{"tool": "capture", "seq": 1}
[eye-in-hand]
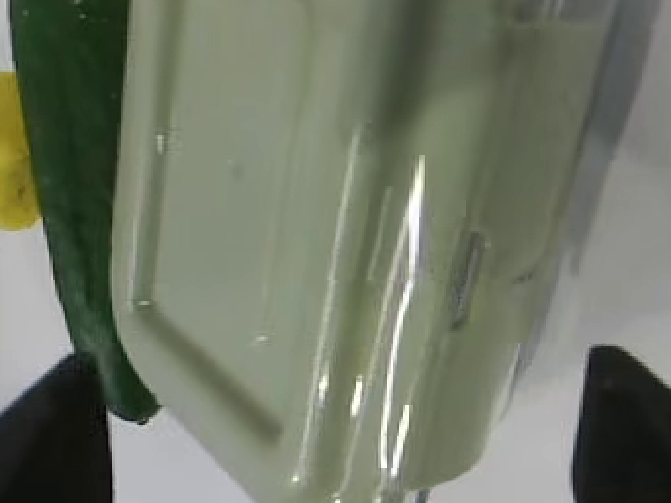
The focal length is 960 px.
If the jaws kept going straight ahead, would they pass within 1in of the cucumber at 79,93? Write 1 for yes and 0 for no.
0
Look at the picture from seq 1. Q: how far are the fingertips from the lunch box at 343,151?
1.9in.
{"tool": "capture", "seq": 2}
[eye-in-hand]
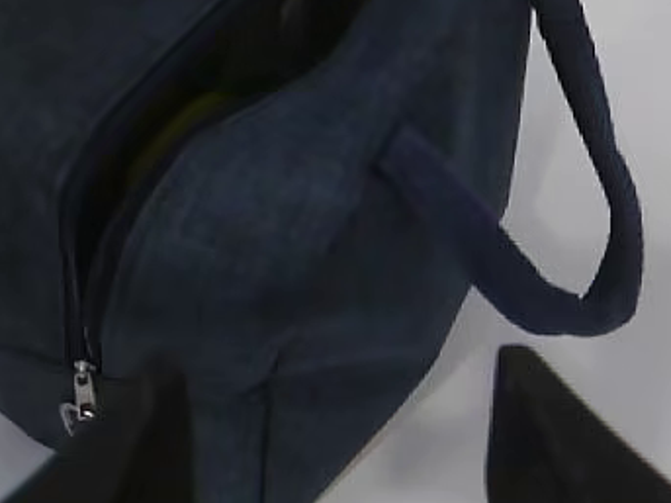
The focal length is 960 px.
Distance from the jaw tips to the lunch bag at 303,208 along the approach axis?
4.3in.
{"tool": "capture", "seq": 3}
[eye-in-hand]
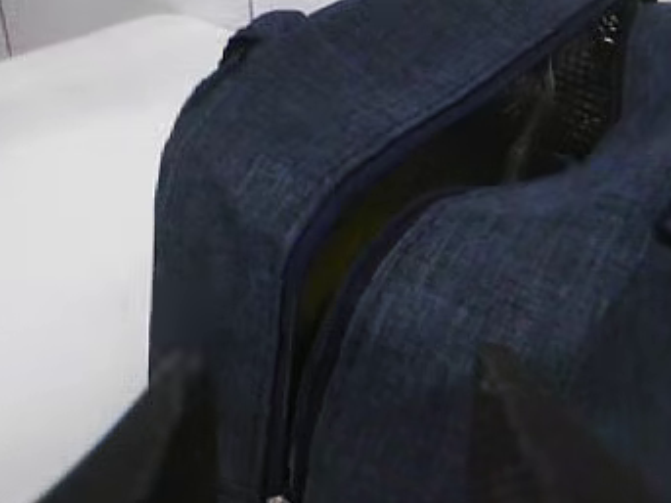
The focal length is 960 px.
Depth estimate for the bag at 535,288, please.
7.5in.
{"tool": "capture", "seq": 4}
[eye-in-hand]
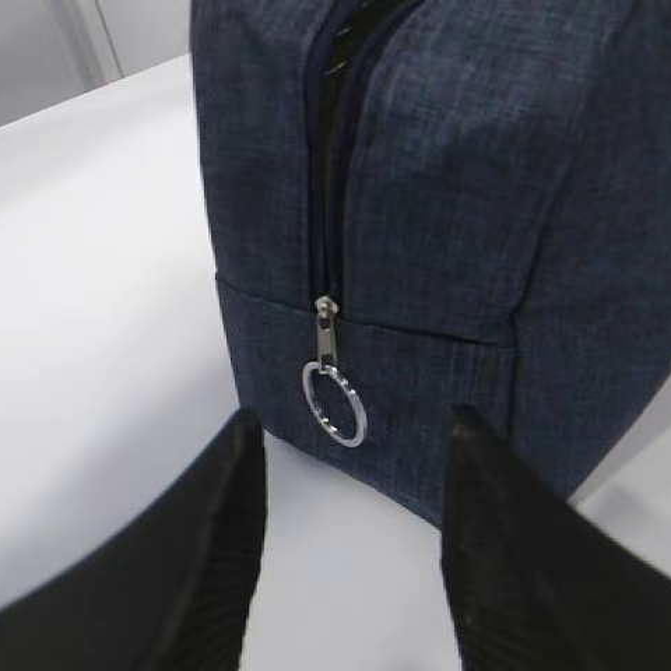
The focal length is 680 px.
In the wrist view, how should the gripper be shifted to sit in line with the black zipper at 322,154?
0.2in to the left, then 1.4in up.
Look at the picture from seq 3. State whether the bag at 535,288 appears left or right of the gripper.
Right.
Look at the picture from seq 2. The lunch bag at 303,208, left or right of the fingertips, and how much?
0.2in to the left.
